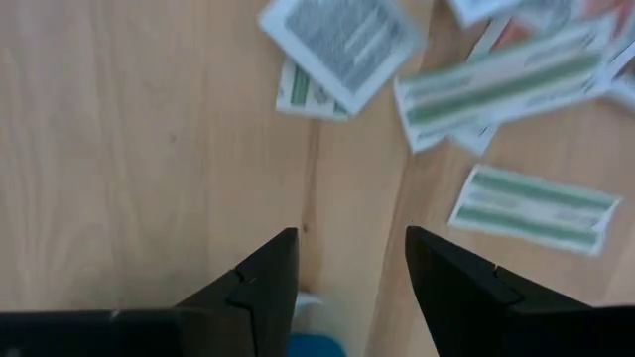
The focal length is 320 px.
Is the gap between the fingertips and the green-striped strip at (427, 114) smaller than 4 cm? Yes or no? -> No
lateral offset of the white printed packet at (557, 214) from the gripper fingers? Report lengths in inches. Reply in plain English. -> Lining my fingers up with the white printed packet at (557, 214) takes a sideways move of 4.7 in to the right.
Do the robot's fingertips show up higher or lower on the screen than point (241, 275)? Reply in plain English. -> In the picture, the robot's fingertips appear higher than point (241, 275).
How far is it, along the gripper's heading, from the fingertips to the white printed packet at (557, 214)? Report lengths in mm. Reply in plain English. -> The approach-axis offset between the TCP and the white printed packet at (557, 214) is 60 mm.
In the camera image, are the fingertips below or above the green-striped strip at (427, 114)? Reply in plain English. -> In the camera image, the fingertips are below the green-striped strip at (427, 114).
